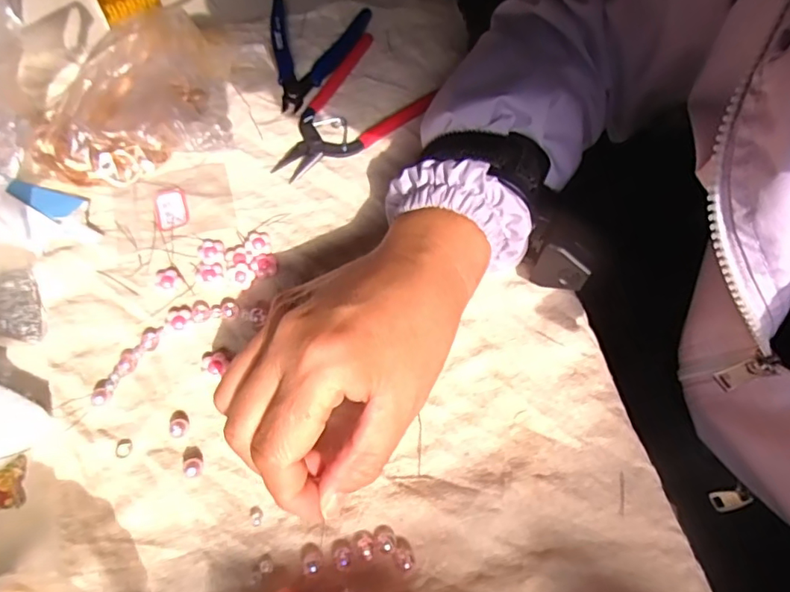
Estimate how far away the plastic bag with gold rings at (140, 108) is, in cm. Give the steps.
Endpoints: (30, 143), (230, 59)
Physical size ≈ 13.8 cm
Size in the image = √((230 - 30)² + (143 - 59)²) = 217 px
Focal length ≈ 530 px
Distance = focal length · physical size / size in the image = 530 · 13.8 / 217 = 33.7 cm
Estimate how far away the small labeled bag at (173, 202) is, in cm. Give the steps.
Endpoints: (113, 219), (232, 194)
Physical size ≈ 7.7 cm
Size in the image = √((232 - 113)² + (219 - 194)²) = 122 px
Distance = focal length · physical size / size in the image = 530 · 7.7 / 122 = 33.5 cm
